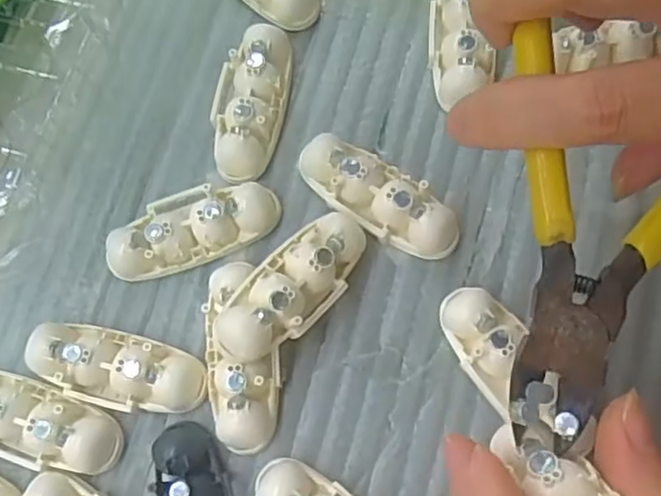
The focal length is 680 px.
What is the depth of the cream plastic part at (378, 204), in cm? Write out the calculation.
Edges: (298, 156), (459, 238)
True size ≈ 6.4 cm
Size in the image = sqrt((459 - 298)^2 + (238 - 156)^2) = 181 px
Distance from the camera = focal length * true size / size in the image = 680 * 6.4 / 181 = 24.0 cm
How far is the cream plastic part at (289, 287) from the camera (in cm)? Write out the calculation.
Edges: (356, 221), (223, 355)
True size ≈ 6.3 cm
Size in the image = sqrt((356 - 223)^2 + (355 - 221)^2) = 189 px
Distance from the camera = focal length * true size / size in the image = 680 * 6.3 / 189 = 22.7 cm
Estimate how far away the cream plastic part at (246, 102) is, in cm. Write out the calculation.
Edges: (268, 24), (232, 182)
True size ≈ 6.1 cm
Size in the image = sqrt((268 - 232)^2 + (182 - 24)^2) = 162 px
Distance from the camera = focal length * true size / size in the image = 680 * 6.1 / 162 = 25.6 cm
